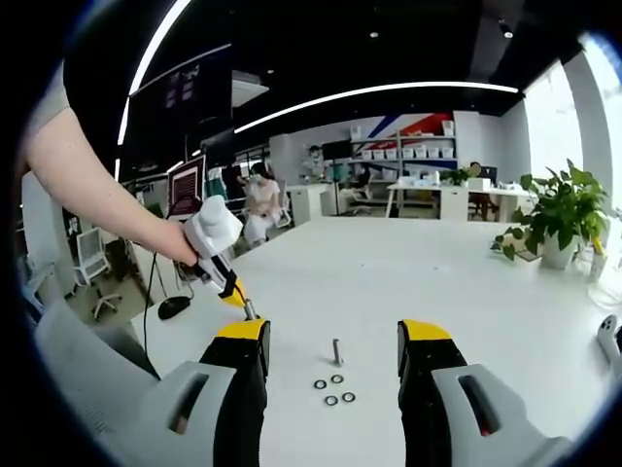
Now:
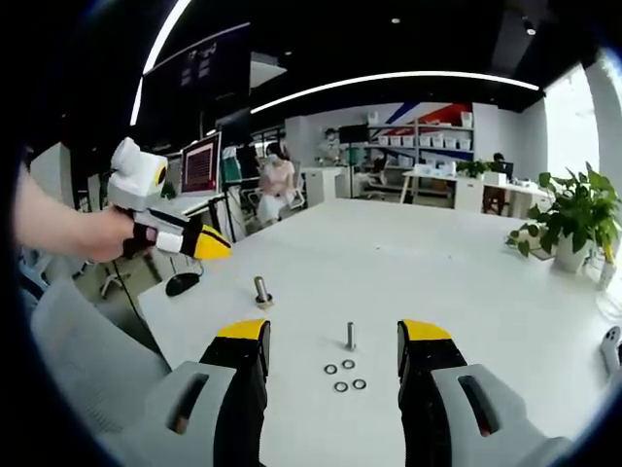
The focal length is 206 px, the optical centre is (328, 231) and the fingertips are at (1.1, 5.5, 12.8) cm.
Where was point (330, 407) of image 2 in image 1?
[321, 419]
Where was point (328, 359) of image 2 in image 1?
[318, 375]
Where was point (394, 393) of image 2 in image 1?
[393, 394]
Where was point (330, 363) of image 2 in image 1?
[320, 378]
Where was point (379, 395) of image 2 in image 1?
[368, 406]
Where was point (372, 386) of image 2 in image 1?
[361, 398]
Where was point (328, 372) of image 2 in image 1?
[318, 387]
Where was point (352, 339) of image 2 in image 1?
[339, 355]
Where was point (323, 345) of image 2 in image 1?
[312, 362]
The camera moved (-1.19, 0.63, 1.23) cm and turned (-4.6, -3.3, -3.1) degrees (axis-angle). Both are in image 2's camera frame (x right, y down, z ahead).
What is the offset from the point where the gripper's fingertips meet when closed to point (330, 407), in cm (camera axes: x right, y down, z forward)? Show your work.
In image 1: (321, 419)
Lens distortion: too large to triangulate
Estimated depth: about 18.9 cm
Right of the camera: about 0.2 cm
Down from the camera: about 22.2 cm
From the fingertips = (right, down, depth) - fingertips = (0.2, 22.2, 18.9) - (1.1, 5.5, 12.8) = (-0.9, 16.7, 6.1) cm
Between the fingers? no
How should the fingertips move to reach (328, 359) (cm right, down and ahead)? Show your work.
In image 1: (318, 375)
Lens distortion: too large to triangulate
Estimated depth: about 26.6 cm
Right of the camera: about 0.0 cm
Down from the camera: about 19.3 cm
From the fingertips = (right, down, depth) - fingertips = (0.0, 19.3, 26.6) - (1.1, 5.5, 12.8) = (-1.1, 13.8, 13.8) cm
Between the fingers? no
